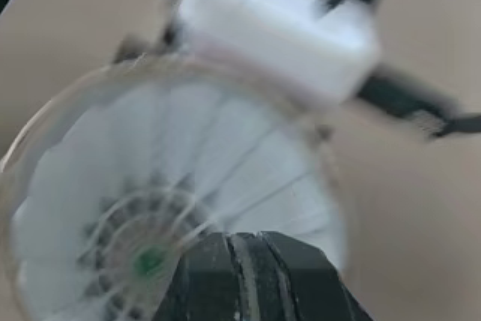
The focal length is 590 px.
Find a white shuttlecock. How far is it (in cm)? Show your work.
Position in the image: (159, 152)
Edge pixels: (16, 291), (300, 122)
Apparent span = √((300 - 16)² + (291 - 122)²) = 330 px
True span ≈ 7.1 cm
Depth = focal length · true span / apparent span = 590 · 7.1 / 330 = 12.7 cm
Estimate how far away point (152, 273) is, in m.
0.144
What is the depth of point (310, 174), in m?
0.132
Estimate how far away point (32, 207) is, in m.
0.122
